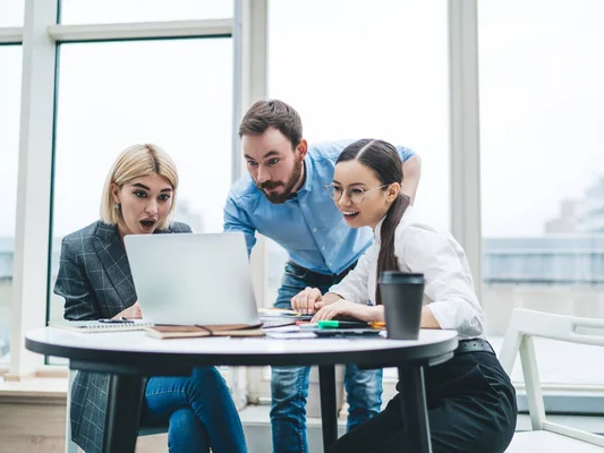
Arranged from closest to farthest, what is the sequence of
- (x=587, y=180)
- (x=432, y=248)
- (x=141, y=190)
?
1. (x=432, y=248)
2. (x=141, y=190)
3. (x=587, y=180)

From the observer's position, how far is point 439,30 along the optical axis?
2.71 metres

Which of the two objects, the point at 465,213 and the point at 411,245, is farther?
the point at 465,213

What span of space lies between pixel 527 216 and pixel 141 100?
6.18ft

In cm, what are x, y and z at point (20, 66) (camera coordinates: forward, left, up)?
(300, 138, 79)

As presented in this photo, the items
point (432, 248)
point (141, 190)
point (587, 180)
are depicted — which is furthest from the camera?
point (587, 180)

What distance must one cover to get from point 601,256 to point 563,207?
26 centimetres

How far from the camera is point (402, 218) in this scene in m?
1.40

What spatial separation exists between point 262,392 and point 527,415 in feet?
3.70

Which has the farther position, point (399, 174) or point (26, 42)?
point (26, 42)

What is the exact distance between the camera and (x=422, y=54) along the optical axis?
273 cm

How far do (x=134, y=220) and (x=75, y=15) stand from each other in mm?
1711

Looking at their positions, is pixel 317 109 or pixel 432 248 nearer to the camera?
pixel 432 248

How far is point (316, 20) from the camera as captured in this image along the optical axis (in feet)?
9.14

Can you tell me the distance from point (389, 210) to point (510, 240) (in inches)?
55.1

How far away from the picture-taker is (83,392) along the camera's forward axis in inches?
59.3

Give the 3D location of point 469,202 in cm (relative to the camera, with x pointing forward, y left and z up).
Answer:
(263, -72, 11)

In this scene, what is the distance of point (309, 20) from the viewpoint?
2.79m

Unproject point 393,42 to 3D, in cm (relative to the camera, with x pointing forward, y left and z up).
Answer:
(275, -41, 83)

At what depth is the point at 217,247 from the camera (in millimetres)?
1027

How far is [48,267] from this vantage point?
9.66ft

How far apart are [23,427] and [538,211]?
2355 mm

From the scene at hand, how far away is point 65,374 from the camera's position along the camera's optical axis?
277cm
